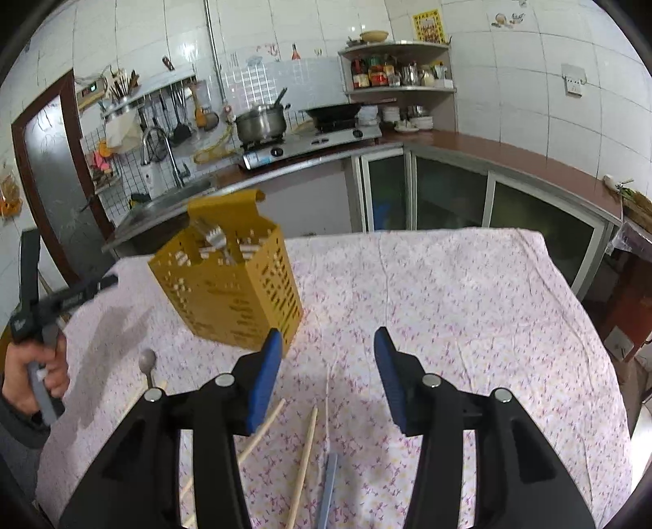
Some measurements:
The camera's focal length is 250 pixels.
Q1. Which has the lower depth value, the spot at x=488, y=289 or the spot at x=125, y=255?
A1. Of the spot at x=488, y=289 and the spot at x=125, y=255, the lower depth value goes to the spot at x=488, y=289.

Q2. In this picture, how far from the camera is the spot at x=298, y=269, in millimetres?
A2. Measured from the camera, the spot at x=298, y=269 is 395 mm away.

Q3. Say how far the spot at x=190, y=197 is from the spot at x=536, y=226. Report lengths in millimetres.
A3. The segment joining the spot at x=190, y=197 and the spot at x=536, y=226 has a length of 1377 mm.

